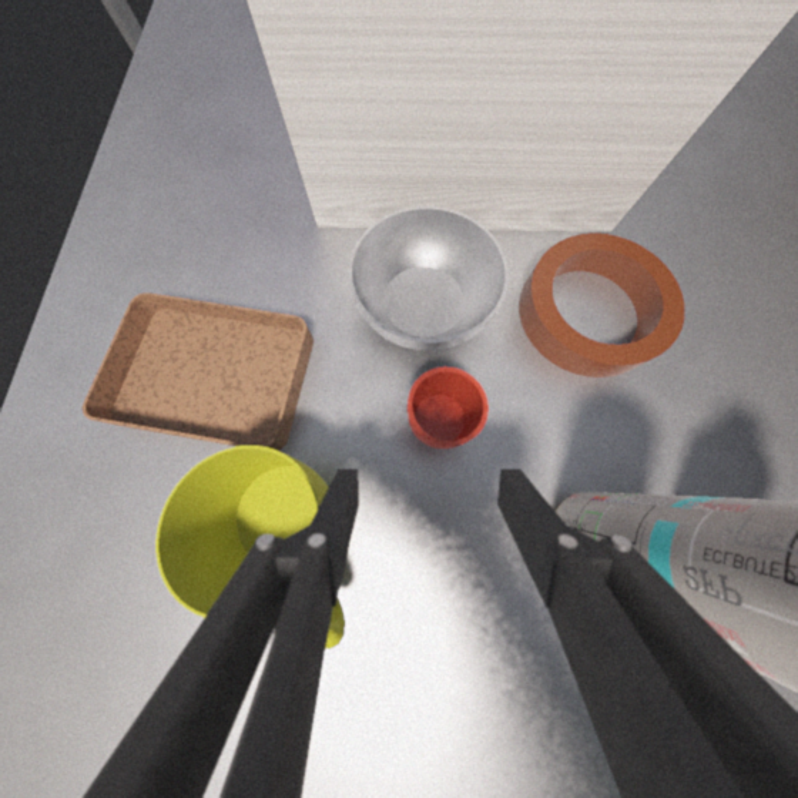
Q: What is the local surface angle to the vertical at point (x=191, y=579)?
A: Around 3 deg
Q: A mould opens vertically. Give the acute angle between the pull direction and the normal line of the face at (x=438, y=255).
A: Around 41 deg
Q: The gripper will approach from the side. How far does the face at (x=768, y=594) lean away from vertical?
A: Around 0 deg
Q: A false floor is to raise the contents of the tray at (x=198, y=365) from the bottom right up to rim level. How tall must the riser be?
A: Around 1.8 centimeters
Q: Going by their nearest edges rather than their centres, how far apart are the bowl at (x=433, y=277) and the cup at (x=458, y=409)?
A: Around 1.6 centimeters
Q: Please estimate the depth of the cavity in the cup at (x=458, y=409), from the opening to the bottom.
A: Around 3.6 centimeters
